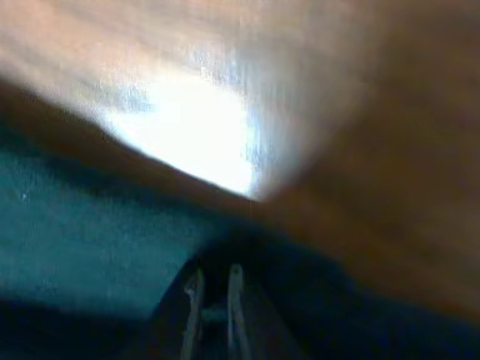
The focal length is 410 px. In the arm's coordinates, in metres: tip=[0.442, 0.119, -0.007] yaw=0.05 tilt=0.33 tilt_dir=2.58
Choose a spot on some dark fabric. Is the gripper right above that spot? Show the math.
Dark fabric: at (4, 258)
Where the gripper would land: (217, 290)
Gap right in the picture ≈ -0.064 m
Gap up in the picture ≈ -0.004 m
Picture right, in the arm's axes = (cos(yaw), sin(yaw)) = (cos(0.05), sin(0.05)) = (0.999, 0.050)
Picture up, in the arm's axes = (-sin(yaw), cos(yaw)) = (-0.050, 0.999)
Move = gap right * picture right + gap up * picture up = -0.064 * (0.999, 0.050) + (-0.004) * (-0.050, 0.999) = (-0.064, -0.007) m
Goal = tip + move = (0.442, 0.119) + (-0.064, -0.007) = (0.378, 0.112) m
Distance to move = sqrt((-0.064)^2 + (-0.007)^2) = 0.064 m
Lined up (within 0.02 m)? 0.064 >= 0.02, so no
